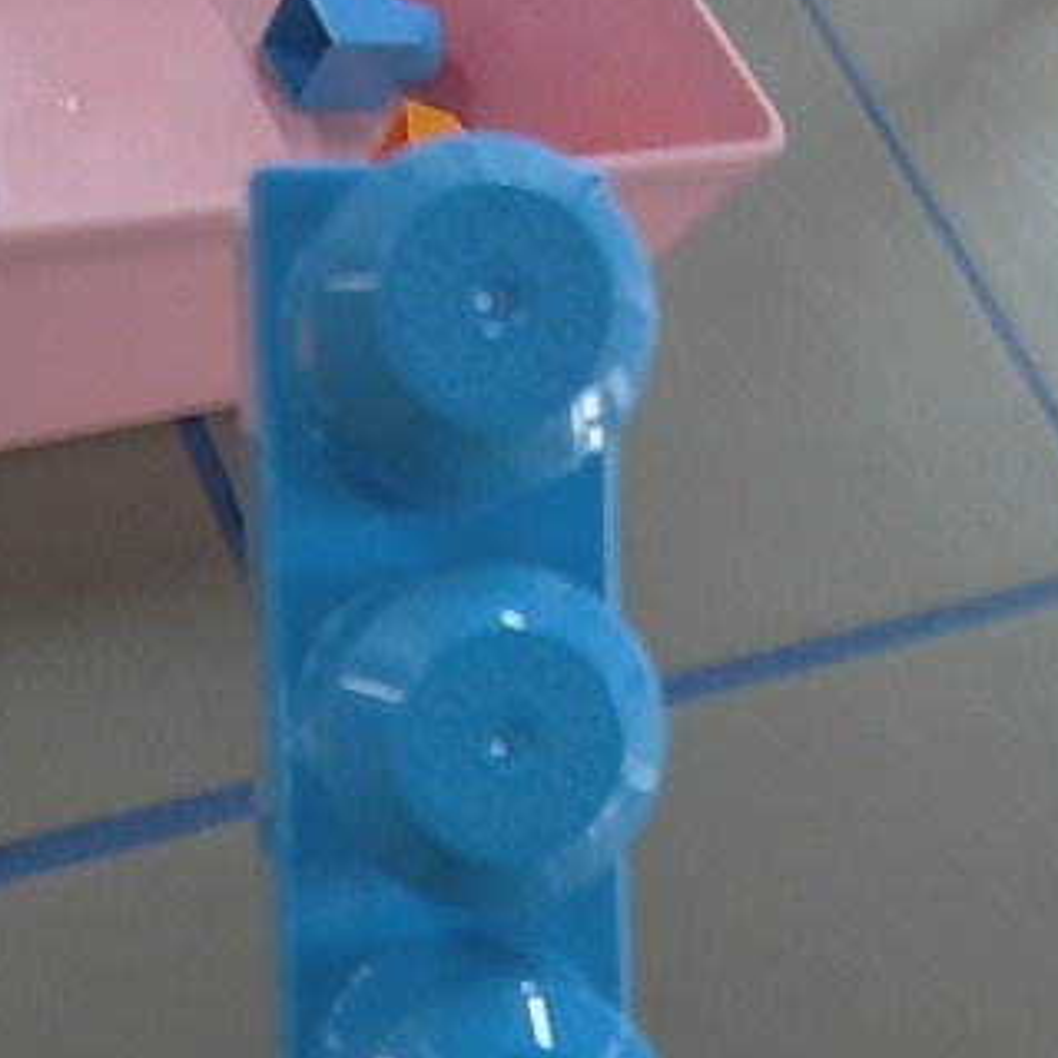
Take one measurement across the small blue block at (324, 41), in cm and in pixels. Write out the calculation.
Physical span ≈ 6.3 cm
Edge pixels: (263, 41), (439, 41)
Apparent span = 439 - 263 = 176 px
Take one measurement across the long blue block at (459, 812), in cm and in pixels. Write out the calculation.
Physical span ≈ 3.1 cm
Edge pixels: (268, 817), (649, 809)
Apparent span = sqrt((649 - 268)^2 + (817 - 809)^2) = 381 px
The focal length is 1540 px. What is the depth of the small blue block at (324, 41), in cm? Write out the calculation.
Depth = focal length * physical span / apparent span = 1540 * 6.3 / 176 = 55.1 cm
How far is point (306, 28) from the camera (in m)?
0.516
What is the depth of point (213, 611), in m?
0.423
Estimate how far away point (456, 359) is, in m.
0.110
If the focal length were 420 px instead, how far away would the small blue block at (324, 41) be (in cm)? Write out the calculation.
Depth = focal length * physical span / apparent span = 420 * 6.3 / 176 = 15.0 cm
